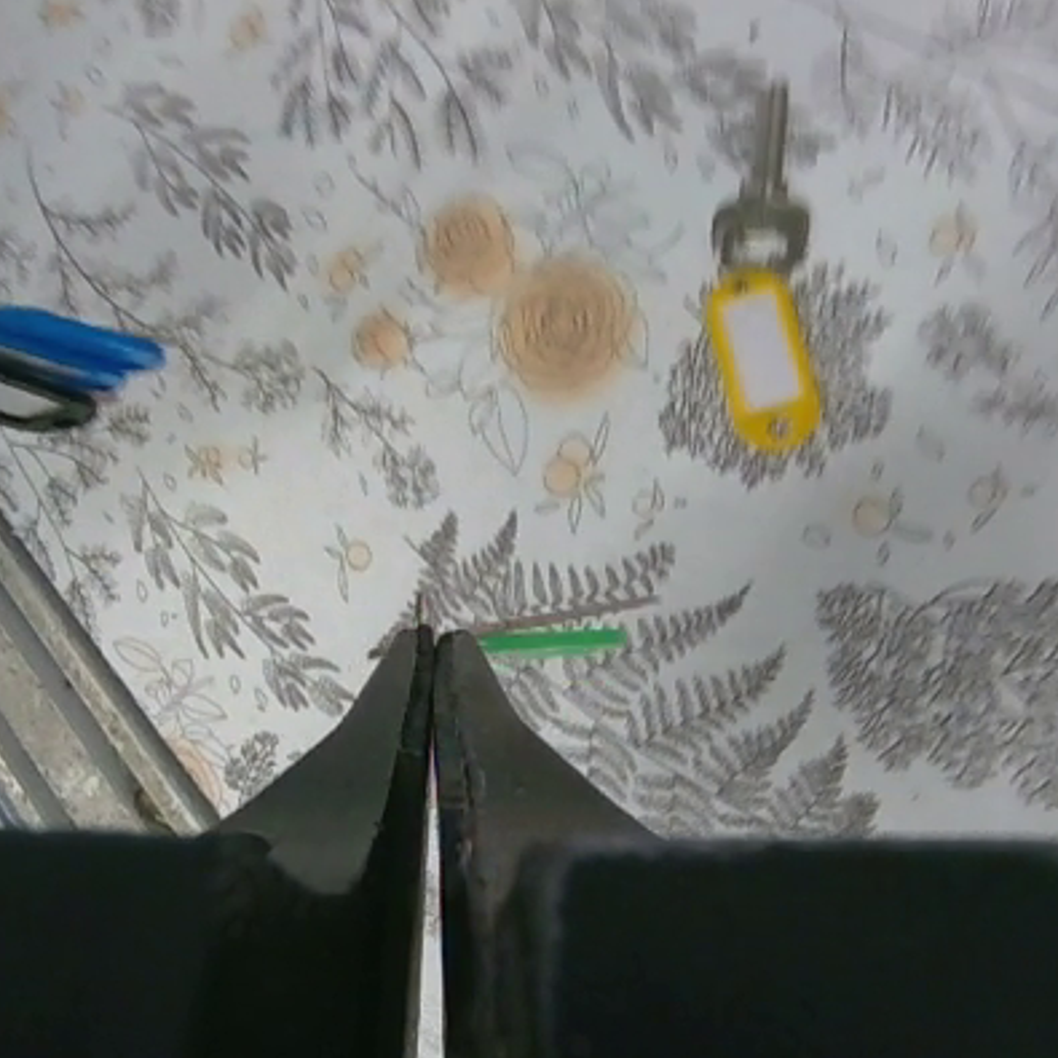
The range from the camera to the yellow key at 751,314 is 0.274 m.
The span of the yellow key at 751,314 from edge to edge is 0.021 m.
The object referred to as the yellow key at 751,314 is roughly 0.051 m long.
